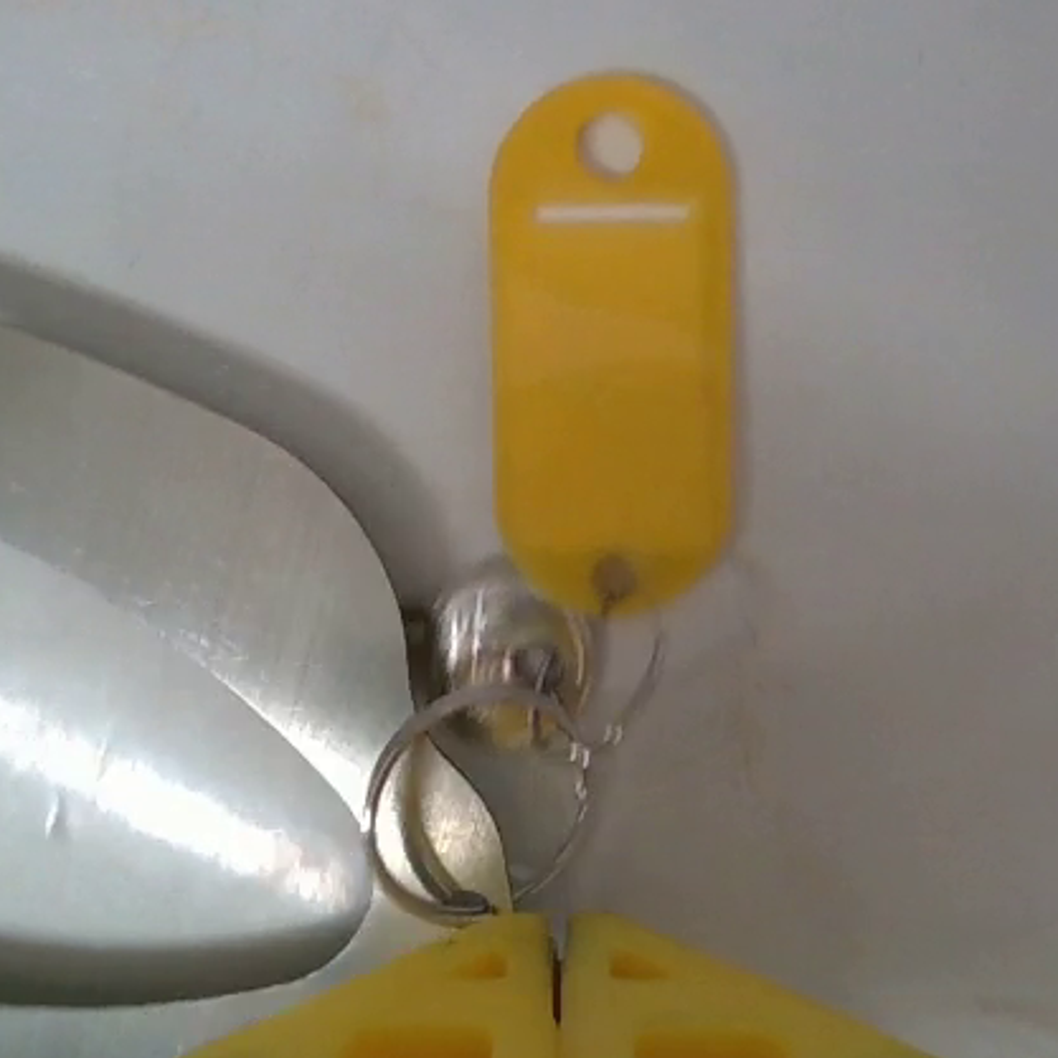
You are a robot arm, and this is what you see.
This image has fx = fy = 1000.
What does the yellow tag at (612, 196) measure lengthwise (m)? 0.048 metres
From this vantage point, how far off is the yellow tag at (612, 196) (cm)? 9.1 centimetres
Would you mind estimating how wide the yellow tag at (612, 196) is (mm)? 22 millimetres
